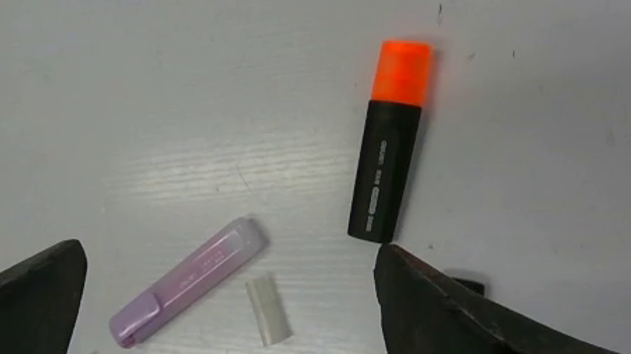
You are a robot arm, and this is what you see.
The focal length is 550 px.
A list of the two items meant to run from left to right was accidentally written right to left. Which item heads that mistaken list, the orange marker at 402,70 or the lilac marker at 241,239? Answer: the orange marker
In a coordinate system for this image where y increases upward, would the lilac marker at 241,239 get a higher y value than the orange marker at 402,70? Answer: no
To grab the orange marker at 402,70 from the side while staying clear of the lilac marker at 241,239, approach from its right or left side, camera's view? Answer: right
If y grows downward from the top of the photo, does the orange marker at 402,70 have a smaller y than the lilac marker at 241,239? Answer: yes
